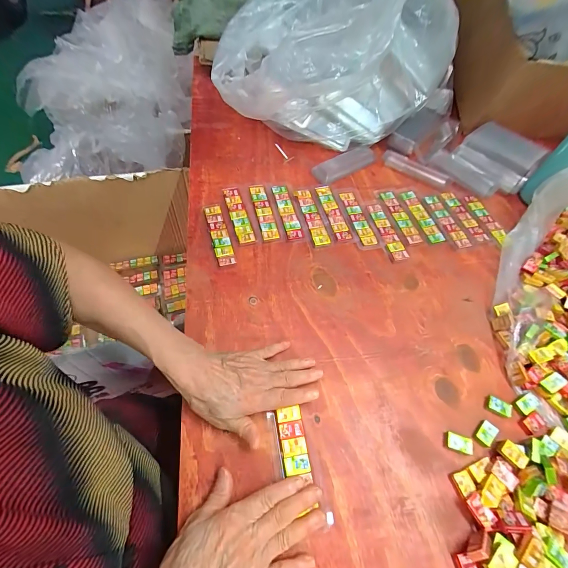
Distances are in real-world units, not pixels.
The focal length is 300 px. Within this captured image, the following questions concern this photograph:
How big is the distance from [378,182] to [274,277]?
0.970ft

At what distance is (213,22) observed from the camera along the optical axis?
2.432 feet

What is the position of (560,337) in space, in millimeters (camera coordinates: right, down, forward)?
(355, 68, 391)

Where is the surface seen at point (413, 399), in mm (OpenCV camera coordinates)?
(153, 137, 362)

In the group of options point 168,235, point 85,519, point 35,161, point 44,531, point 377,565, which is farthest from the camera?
point 35,161

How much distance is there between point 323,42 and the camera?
0.406m

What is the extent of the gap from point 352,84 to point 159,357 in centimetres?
47.5

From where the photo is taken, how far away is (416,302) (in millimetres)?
437

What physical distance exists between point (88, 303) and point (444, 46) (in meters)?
0.699

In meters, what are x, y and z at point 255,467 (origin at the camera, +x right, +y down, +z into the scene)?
(-0.029, 0.188, 0.312)

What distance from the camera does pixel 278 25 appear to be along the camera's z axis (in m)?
0.500

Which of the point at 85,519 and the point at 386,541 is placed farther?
the point at 386,541

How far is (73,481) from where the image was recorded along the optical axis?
230 millimetres

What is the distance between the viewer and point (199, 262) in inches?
17.28

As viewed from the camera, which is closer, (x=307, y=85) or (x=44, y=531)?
(x=44, y=531)

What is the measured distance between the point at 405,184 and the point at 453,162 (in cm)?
12.4

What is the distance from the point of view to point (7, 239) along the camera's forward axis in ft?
0.827

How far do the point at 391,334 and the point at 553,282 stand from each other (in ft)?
0.887

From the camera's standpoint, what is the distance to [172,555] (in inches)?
9.69

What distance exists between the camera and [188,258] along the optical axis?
17.50 inches

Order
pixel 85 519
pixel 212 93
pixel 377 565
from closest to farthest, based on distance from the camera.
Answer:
pixel 85 519 → pixel 377 565 → pixel 212 93

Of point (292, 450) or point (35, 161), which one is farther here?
point (35, 161)

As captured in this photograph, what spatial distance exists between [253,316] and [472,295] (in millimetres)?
325
